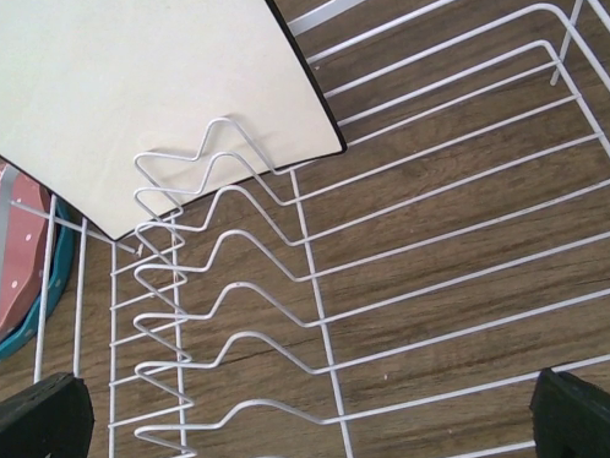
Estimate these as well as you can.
What's the range from the camera to pixel (205, 423)?
=> about 0.333 m
Does pixel (110, 279) appear closer to the camera than pixel (415, 350) in this picture? Write 1 for yes and 0 for no.
=> 0
whats closer to the camera pixel (6, 206) or pixel (32, 81)
=> pixel (32, 81)
